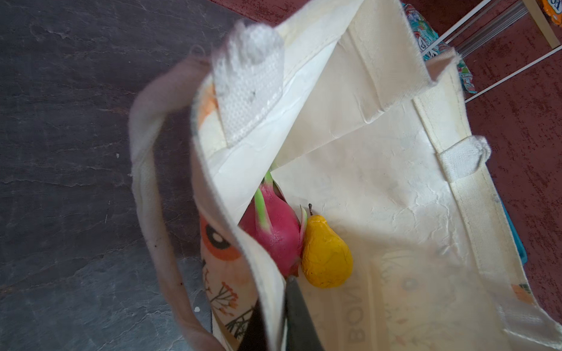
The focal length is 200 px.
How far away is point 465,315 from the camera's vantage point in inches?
7.82

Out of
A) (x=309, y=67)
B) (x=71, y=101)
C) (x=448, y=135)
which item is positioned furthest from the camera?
(x=71, y=101)

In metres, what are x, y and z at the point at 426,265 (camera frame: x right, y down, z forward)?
(0.169, 0.098, 0.236)

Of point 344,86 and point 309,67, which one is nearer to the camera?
point 309,67

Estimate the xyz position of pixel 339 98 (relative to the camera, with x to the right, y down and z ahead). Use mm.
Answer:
(45, -55, 154)

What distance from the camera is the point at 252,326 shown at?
0.066m

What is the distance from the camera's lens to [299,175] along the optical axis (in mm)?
292

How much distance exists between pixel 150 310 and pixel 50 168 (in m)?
0.188

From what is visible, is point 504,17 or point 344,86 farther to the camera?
point 504,17

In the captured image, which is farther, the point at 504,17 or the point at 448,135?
the point at 504,17

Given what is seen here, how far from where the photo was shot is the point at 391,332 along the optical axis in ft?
0.763

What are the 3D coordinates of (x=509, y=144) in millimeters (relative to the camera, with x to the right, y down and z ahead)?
(685, -88, 606)

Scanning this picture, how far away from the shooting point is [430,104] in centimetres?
17.8

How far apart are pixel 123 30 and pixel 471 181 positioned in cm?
51.4

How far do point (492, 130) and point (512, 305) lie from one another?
697mm

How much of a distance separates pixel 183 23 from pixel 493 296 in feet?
1.895

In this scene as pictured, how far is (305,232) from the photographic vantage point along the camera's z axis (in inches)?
10.60

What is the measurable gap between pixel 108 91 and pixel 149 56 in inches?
3.57

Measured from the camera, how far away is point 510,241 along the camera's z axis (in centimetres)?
18.9

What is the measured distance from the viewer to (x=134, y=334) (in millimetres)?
216

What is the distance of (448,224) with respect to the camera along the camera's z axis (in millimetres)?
224

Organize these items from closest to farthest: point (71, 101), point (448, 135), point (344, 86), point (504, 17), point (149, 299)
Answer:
point (344, 86)
point (448, 135)
point (149, 299)
point (71, 101)
point (504, 17)
